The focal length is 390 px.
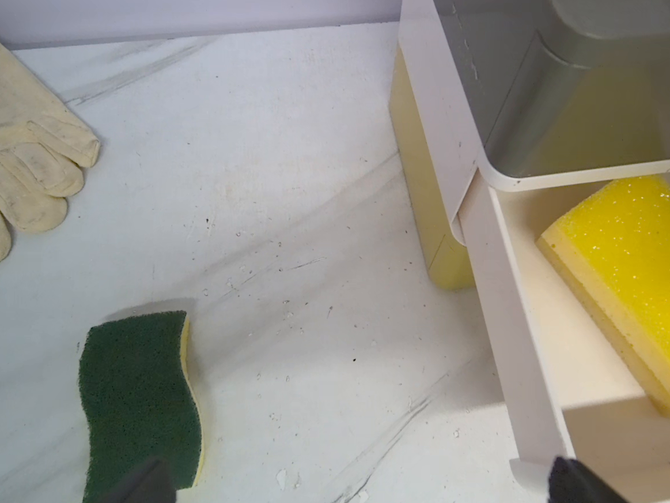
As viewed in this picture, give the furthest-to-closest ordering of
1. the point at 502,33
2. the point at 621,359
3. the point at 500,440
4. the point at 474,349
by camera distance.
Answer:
1. the point at 474,349
2. the point at 500,440
3. the point at 621,359
4. the point at 502,33

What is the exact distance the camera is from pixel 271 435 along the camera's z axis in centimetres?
27.5

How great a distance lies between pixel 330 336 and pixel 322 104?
0.731 ft

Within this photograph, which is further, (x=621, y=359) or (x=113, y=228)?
(x=113, y=228)

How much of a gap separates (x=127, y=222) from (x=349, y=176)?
19.6 cm

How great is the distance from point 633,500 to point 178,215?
0.353 metres

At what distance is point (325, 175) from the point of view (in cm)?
36.4

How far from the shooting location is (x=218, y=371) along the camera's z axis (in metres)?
0.295

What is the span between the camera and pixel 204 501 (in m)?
0.260

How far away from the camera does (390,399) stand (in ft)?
0.922

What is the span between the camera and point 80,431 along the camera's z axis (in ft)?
0.924

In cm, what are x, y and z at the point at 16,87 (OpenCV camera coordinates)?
(-30.7, -14.8, 40.7)

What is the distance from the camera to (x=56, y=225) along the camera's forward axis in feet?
1.145

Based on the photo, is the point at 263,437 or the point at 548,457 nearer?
the point at 548,457

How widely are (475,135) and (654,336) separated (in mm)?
129

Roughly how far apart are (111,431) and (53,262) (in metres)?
0.151

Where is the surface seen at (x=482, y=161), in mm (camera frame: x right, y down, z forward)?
(75, -43, 193)

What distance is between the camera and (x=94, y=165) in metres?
0.375

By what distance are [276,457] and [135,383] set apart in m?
0.106

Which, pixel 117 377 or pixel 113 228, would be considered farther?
pixel 113 228

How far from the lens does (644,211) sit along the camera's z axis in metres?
0.200

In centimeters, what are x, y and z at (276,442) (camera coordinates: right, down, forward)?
(-4.0, 12.5, 27.3)

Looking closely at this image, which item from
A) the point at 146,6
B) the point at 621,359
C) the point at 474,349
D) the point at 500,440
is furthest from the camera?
the point at 146,6
